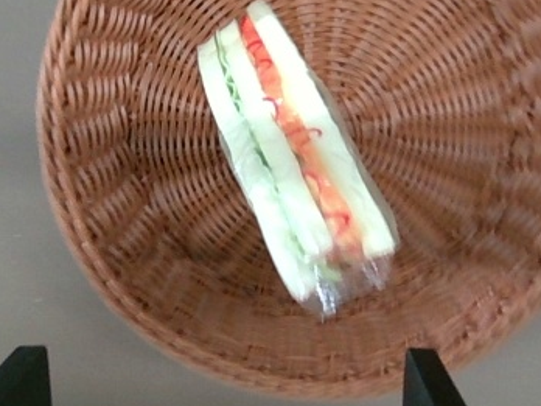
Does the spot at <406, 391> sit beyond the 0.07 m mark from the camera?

yes

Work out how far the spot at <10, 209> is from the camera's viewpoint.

0.370 m

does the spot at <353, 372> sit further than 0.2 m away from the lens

yes

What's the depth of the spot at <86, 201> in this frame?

0.321 m

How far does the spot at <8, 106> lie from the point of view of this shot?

0.352 m

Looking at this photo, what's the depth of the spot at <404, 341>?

0.347 m

